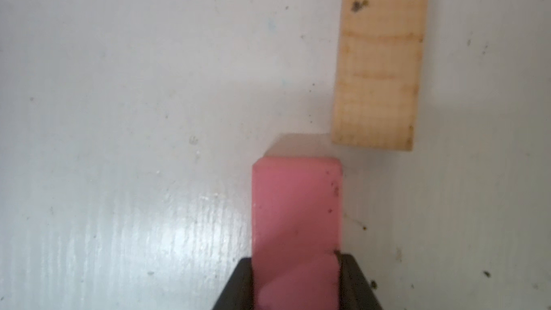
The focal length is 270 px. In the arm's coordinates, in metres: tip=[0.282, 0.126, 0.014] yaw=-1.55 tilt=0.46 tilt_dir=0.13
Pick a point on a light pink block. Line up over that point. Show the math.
Light pink block: at (296, 210)
Where the gripper would land: (291, 275)
Error right in the picture ≈ 0.002 m
Error up in the picture ≈ 0.025 m
Picture right, in the arm's axes = (cos(yaw), sin(yaw)) = (cos(-1.55), sin(-1.55)) = (0.021, -1.000)
Picture up, in the arm's axes = (-sin(yaw), cos(yaw)) = (1.000, 0.021)
Move = error right * picture right + error up * picture up = 0.002 * (0.021, -1.000) + 0.025 * (1.000, 0.021) = (0.025, -0.001) m
Target = tip + move = (0.282, 0.126) + (0.025, -0.001) = (0.307, 0.125) m
Length of the move = sqrt(0.025^2 + (-0.001)^2) = 0.025 m
Lined up to begin with (within 0.02 m)? 0.025 >= 0.02, so no
